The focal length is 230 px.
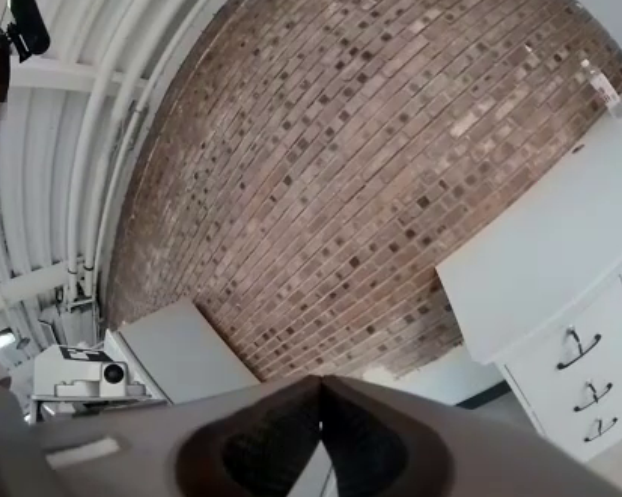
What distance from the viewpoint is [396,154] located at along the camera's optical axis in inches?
32.98

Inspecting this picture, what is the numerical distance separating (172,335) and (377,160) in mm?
1390

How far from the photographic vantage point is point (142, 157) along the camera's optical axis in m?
1.429

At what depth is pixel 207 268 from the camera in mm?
1357

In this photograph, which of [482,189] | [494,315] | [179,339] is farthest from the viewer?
[179,339]

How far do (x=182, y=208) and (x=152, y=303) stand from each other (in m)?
0.992

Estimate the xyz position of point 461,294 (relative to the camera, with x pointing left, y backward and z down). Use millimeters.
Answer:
(-409, -537, 122)

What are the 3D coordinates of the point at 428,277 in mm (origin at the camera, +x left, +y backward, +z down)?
(-497, -884, 121)

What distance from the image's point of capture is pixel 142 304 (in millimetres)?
1820

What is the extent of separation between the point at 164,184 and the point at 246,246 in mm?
776

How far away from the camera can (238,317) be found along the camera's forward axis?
134.1cm

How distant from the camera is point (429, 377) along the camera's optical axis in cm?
93.7

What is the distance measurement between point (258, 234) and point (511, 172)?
1.165m

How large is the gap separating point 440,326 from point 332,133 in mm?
977

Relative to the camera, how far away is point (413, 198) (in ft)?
2.785

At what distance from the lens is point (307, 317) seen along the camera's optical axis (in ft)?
3.772

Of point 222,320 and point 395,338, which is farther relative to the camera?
point 222,320

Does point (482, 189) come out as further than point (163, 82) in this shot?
No

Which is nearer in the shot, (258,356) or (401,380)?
(401,380)

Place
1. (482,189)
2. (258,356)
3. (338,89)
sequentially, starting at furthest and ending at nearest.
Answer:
1. (258,356)
2. (338,89)
3. (482,189)

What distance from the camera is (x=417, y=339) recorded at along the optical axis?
0.950m

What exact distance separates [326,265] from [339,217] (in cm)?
23.4

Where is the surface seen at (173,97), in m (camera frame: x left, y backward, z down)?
(0.886, -1.209, -0.982)
